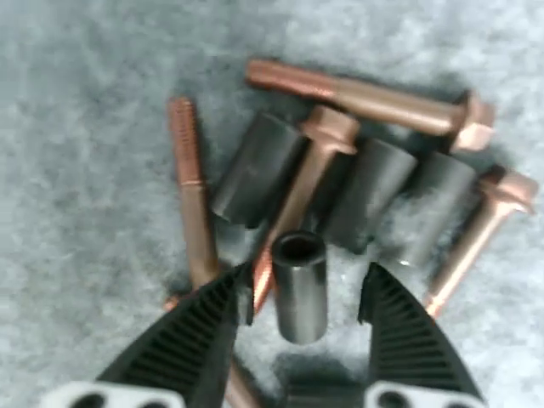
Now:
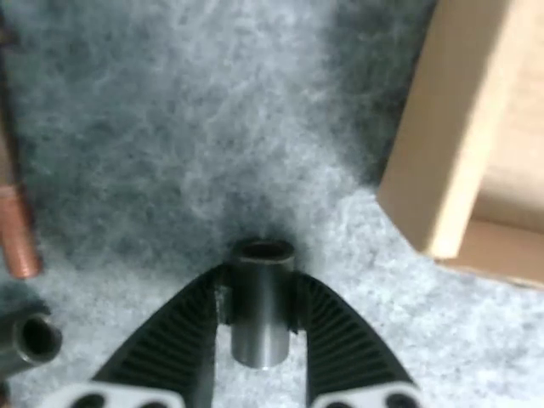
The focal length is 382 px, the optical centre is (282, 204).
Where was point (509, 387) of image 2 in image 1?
out of view
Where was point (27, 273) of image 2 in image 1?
hidden
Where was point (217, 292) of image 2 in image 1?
on the gripper
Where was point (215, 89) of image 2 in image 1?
out of view
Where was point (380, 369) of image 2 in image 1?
on the gripper
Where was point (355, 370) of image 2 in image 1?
on the gripper
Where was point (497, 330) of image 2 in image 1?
out of view
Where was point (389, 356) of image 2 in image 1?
on the gripper
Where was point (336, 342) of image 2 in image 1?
on the gripper
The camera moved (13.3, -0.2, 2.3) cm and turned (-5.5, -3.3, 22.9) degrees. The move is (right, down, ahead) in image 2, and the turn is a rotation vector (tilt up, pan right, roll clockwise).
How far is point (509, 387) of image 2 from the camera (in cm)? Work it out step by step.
In image 1: out of view, so can't triangulate
Depth ≈ 12.6 cm
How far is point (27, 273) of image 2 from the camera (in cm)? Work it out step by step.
In image 1: hidden, so can't triangulate
Depth ≈ 11.2 cm
